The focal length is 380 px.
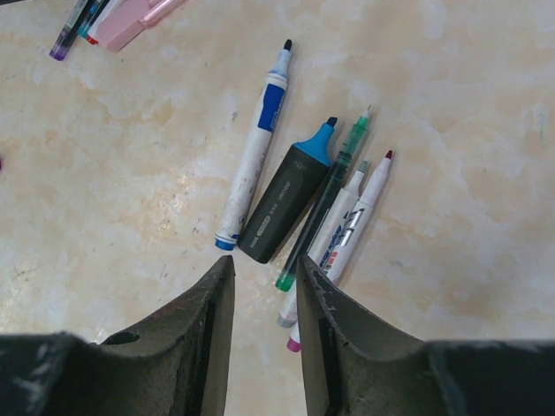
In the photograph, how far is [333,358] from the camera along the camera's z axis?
0.07 metres

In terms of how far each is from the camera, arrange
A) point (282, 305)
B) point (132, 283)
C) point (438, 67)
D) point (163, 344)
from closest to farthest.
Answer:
1. point (163, 344)
2. point (438, 67)
3. point (282, 305)
4. point (132, 283)

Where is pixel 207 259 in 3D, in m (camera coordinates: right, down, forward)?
(-0.049, 0.035, 0.265)

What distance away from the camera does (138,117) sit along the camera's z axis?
287 millimetres

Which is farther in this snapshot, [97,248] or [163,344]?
[97,248]

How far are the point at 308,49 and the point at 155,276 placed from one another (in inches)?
7.47

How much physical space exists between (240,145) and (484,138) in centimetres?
14.7

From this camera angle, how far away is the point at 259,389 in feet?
0.82

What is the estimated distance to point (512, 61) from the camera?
0.679 ft

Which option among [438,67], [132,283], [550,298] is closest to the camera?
[550,298]

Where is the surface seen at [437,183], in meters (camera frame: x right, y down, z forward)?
(0.091, -0.014, 0.218)

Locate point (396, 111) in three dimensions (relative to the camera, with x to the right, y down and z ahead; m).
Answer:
(0.070, -0.057, 0.226)

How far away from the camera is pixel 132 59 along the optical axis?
11.42 inches

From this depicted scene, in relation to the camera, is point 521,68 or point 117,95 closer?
point 521,68

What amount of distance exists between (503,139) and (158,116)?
22.5 cm

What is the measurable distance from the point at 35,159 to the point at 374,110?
0.28m

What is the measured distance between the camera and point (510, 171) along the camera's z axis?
206 mm

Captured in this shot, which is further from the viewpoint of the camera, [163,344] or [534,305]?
[534,305]

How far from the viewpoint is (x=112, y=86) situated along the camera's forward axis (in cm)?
29.6

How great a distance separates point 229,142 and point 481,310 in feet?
0.60

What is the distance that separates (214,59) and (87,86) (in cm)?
11.5

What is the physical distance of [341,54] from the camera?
0.780 feet

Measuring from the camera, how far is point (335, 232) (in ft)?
0.74
